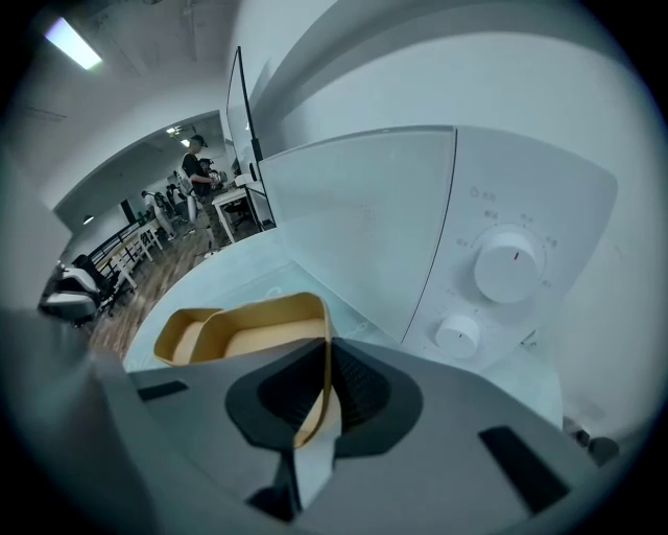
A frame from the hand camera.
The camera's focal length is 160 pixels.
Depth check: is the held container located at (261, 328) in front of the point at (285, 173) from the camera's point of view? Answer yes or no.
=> yes
